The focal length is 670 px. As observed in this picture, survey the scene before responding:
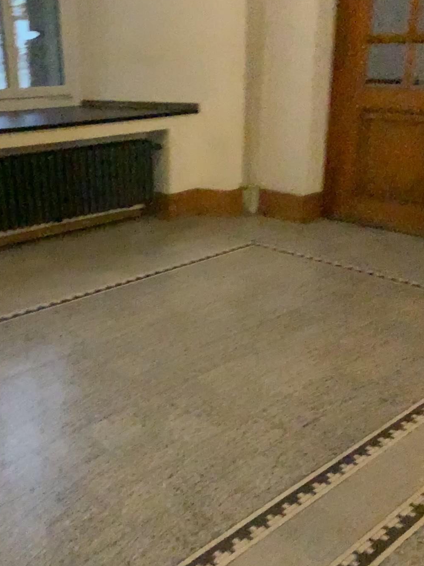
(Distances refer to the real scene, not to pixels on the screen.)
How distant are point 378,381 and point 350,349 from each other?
1.10 feet

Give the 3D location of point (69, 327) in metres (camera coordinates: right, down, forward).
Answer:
(-0.77, 0.24, 3.57)

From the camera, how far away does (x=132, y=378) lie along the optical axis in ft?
10.00

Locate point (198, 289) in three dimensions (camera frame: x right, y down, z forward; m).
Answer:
(-0.08, 0.04, 4.14)

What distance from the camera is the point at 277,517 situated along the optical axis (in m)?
2.15

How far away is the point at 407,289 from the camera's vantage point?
415cm

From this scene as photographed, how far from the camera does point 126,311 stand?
3.79 meters

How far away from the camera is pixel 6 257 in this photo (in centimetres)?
469

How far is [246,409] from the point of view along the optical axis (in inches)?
110

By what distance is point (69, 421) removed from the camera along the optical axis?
8.79 feet

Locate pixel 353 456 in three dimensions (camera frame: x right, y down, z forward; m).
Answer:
(0.52, 0.64, 2.46)

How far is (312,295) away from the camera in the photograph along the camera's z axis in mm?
4059

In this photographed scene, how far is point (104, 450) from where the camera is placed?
2491 millimetres

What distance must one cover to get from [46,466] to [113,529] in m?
0.45

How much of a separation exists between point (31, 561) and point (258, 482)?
0.81 metres
